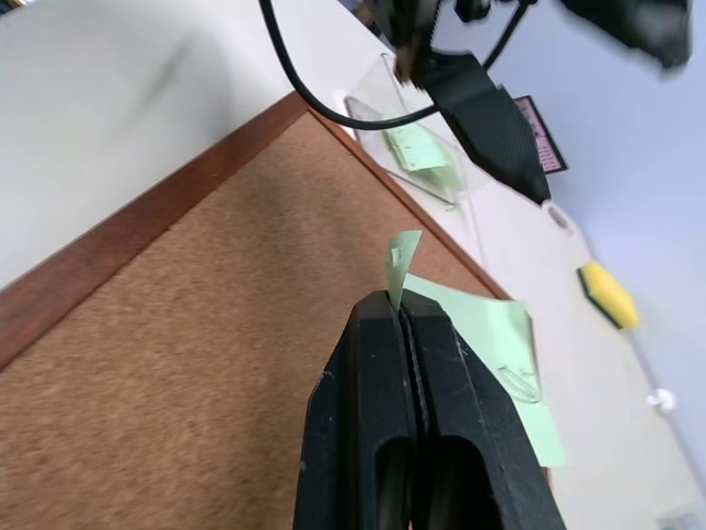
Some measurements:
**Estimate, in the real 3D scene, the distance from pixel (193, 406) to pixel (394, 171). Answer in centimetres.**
About 29.7 centimetres.

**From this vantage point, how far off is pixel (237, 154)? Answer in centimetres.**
Roughly 23.9 centimetres from the viewpoint.

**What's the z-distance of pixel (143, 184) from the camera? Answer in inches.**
I'd estimate 7.7 inches.

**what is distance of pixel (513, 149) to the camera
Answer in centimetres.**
Pixel (513, 149) sits about 15.1 centimetres away.

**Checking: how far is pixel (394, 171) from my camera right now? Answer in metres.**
That's 0.395 metres.

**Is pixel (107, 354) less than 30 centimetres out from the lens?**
yes

